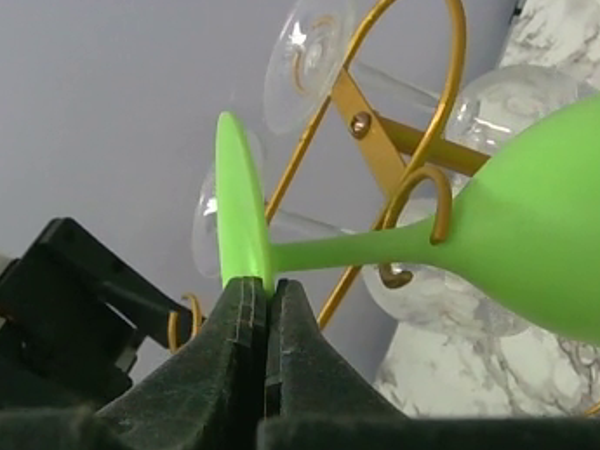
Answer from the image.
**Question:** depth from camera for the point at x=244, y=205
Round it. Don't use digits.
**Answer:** Seventeen centimetres.

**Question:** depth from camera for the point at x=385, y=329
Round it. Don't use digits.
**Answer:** Eighty-three centimetres.

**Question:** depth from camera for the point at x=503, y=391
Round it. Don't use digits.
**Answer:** Sixty-one centimetres.

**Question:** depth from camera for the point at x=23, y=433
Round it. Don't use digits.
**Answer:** Three centimetres.

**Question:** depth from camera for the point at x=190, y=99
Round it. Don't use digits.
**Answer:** Seventy centimetres.

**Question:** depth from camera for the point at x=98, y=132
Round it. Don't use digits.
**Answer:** Sixty-eight centimetres.

